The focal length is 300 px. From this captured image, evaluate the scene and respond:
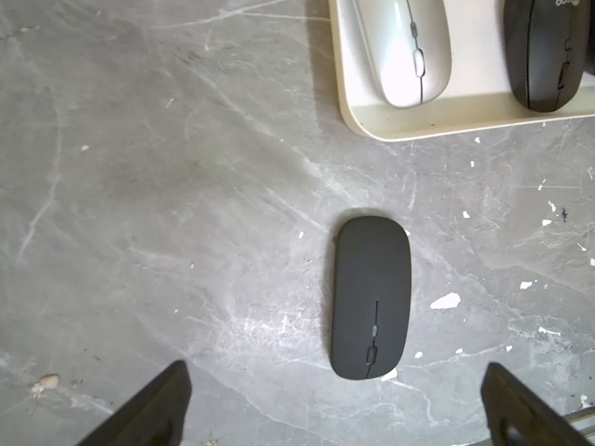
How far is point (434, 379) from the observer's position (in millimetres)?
238

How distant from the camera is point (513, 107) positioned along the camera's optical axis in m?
0.214

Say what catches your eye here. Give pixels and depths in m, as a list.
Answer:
- grey table [87,181]: 0.193 m
- storage box [503,119]: 0.213 m
- flat black mouse [370,298]: 0.196 m

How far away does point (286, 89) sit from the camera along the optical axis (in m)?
0.197

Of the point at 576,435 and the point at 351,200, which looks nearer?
the point at 576,435

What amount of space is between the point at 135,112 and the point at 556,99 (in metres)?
0.289

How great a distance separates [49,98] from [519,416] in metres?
0.254

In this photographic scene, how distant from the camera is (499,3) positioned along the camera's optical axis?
0.203 m

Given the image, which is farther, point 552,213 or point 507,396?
point 552,213

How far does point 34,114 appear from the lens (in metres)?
0.185

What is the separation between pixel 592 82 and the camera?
0.217 meters

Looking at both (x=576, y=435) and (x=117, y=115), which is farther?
(x=117, y=115)

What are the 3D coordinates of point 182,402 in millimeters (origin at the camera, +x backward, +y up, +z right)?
(-99, -52, -35)

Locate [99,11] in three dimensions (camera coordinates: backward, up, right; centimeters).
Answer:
(-18.1, 11.5, -11.3)

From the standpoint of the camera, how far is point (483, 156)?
217 mm

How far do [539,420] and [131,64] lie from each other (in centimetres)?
23.7

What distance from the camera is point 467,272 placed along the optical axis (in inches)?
8.99

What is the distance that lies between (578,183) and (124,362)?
1.214ft
